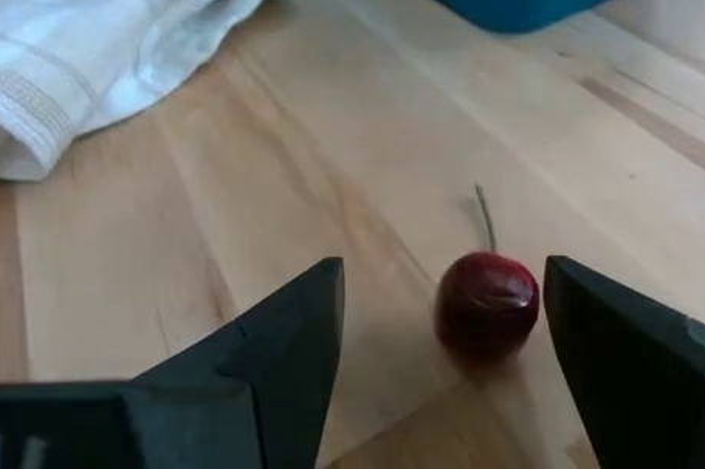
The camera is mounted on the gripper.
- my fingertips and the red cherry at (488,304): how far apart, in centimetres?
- 1.3 centimetres.
